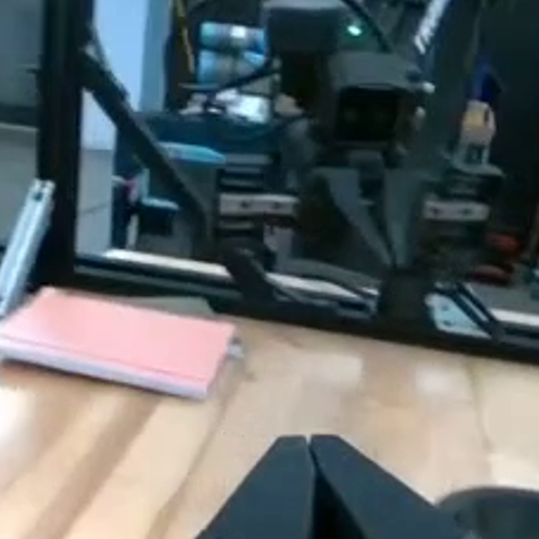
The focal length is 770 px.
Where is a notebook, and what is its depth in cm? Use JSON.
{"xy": [108, 340], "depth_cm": 62.0}
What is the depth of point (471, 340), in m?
0.733
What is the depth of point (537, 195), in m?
3.724
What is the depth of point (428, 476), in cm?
49.7
